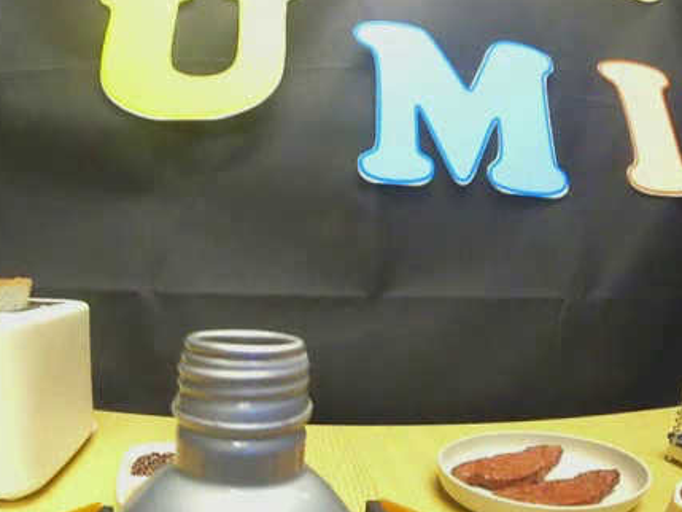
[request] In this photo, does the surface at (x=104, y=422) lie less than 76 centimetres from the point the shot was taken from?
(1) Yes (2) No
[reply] (1) Yes
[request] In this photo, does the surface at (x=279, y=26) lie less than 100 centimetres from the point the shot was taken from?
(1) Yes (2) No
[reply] (1) Yes
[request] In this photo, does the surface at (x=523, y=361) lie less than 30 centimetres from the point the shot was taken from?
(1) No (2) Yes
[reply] (1) No
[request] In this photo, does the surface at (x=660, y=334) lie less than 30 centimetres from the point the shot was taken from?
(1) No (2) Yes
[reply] (1) No
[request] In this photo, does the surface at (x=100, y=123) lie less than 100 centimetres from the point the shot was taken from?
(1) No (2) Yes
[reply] (2) Yes
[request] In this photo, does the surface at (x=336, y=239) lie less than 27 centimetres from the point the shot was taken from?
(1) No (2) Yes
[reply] (1) No
